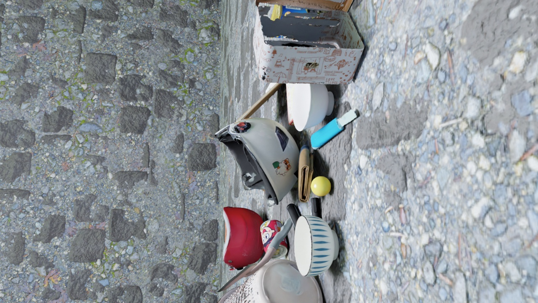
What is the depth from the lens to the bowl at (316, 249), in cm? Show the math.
Edge pixels: (313, 216), (313, 276)
Actual span parallel to the image plane ≈ 11.7 cm
Span in pixels = 276 - 216 = 60 px
Focal length ≈ 390 px
Depth = focal length * actual span / span in pixels = 390 * 11.7 / 60 = 76.0 cm
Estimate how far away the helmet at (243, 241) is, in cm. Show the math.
Edge pixels: (240, 207), (240, 269)
Actual span parallel to the image plane ≈ 21.3 cm
Span in pixels = 269 - 207 = 62 px
Depth = focal length * actual span / span in pixels = 390 * 21.3 / 62 = 134.0 cm
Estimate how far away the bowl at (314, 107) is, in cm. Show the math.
Edge pixels: (301, 83), (301, 131)
Actual span parallel to the image plane ≈ 9.7 cm
Span in pixels = 131 - 83 = 48 px
Depth = focal length * actual span / span in pixels = 390 * 9.7 / 48 = 78.8 cm
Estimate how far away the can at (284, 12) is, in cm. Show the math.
Edge pixels: (271, 12), (307, 12)
Actual span parallel to the image plane ≈ 8.9 cm
Span in pixels = 307 - 271 = 36 px
Depth = focal length * actual span / span in pixels = 390 * 8.9 / 36 = 96.4 cm
